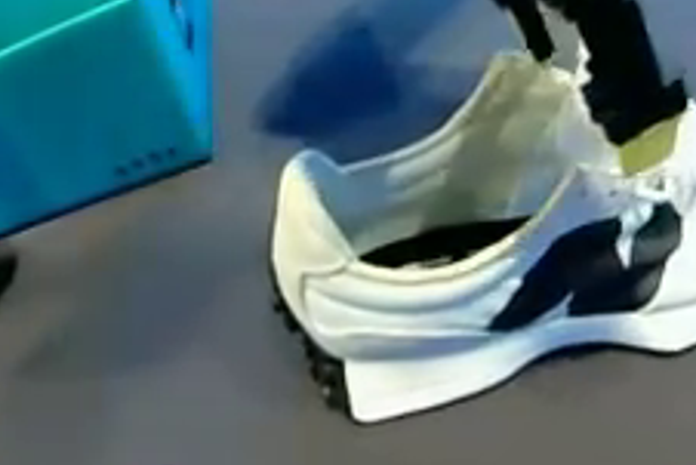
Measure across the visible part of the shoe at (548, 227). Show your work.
Physical span ~ 13.4 cm
Edge pixels: (509, 58), (576, 346)
Span in pixels = sqrt((576 - 509)**2 + (346 - 58)**2) = 296 px
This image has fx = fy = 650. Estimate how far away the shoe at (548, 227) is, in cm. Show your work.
Distance = focal length * physical span / span in pixels = 650 * 13.4 / 296 = 29.4 cm
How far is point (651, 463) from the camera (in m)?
0.267
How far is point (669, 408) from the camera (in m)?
0.283
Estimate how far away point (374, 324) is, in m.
0.260
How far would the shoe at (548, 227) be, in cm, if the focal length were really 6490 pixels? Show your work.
Distance = focal length * physical span / span in pixels = 6490 * 13.4 / 296 = 293.8 cm
